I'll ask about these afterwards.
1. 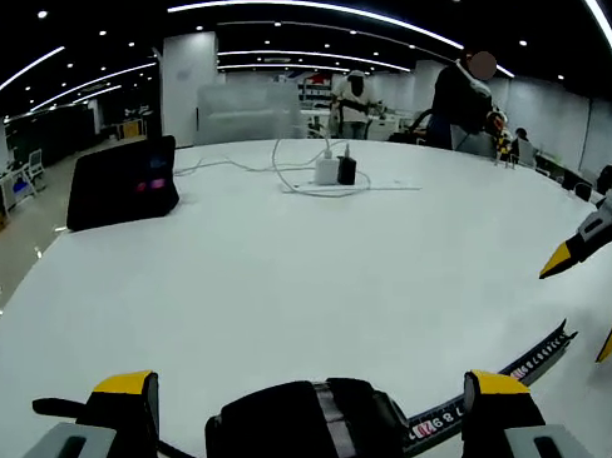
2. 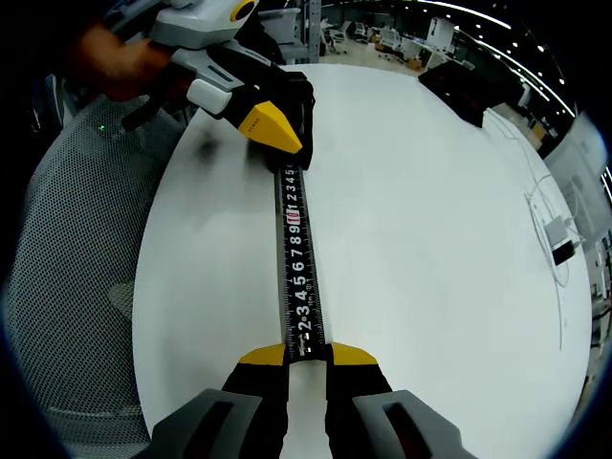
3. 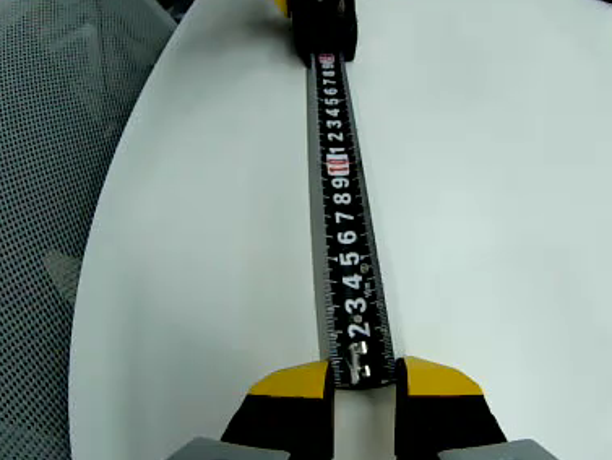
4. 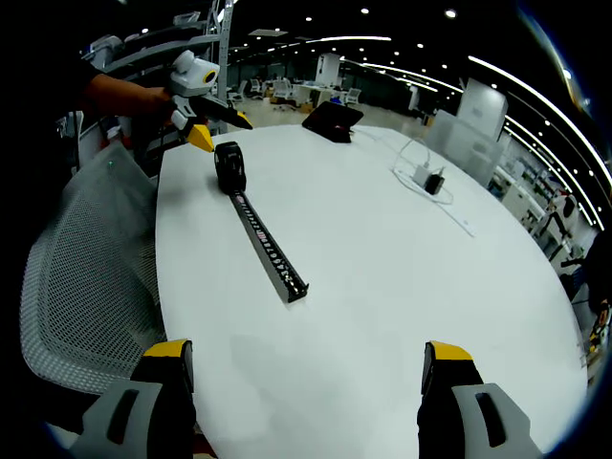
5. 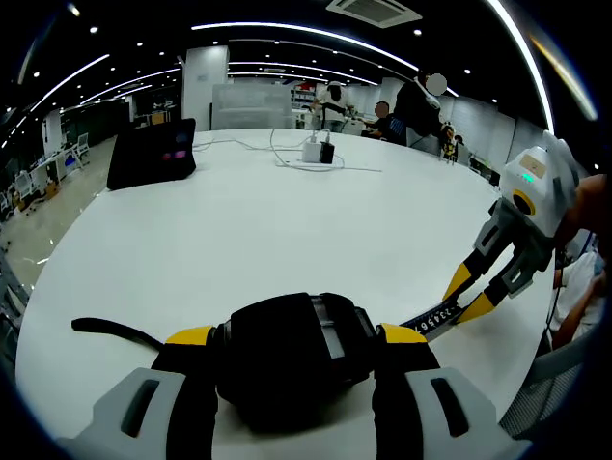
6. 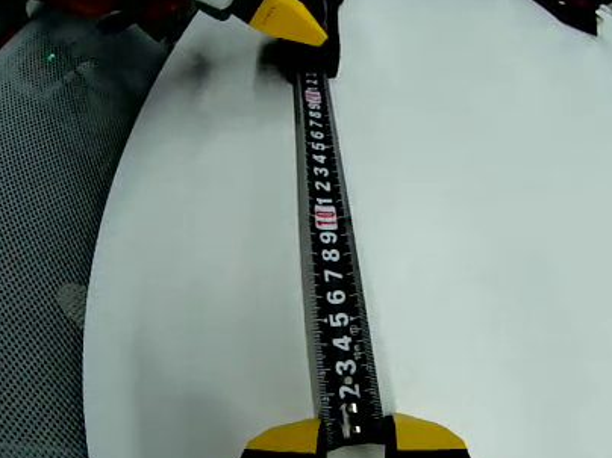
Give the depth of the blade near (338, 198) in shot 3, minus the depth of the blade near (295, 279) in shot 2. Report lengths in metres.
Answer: 0.04
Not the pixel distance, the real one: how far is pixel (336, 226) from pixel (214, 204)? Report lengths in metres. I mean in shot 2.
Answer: 0.11
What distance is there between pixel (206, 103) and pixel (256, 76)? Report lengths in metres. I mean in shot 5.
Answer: 2.72
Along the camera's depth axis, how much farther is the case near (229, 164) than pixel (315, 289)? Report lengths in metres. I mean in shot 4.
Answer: 0.09
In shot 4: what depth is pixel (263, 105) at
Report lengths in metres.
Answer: 3.69
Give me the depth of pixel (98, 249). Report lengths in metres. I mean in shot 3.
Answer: 0.18
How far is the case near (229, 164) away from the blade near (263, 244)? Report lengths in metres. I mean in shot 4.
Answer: 0.18
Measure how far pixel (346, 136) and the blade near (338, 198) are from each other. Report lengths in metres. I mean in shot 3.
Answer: 0.04
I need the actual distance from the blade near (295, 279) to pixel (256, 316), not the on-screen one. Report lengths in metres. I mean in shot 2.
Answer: 0.04
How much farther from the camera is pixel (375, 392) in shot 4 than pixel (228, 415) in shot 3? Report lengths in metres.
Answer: 0.03
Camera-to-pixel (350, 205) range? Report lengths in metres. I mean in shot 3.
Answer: 0.16
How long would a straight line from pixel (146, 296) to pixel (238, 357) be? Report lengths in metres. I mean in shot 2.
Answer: 0.10
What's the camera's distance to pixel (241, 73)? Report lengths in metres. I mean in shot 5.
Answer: 4.70
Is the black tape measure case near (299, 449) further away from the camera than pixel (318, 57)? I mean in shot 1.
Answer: no
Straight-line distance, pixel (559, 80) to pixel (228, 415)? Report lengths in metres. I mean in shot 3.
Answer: 0.29
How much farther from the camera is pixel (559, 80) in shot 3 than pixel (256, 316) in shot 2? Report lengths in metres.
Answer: 0.05
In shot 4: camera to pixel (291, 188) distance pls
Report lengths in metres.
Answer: 0.36
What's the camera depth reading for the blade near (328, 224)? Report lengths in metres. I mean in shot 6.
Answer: 0.15
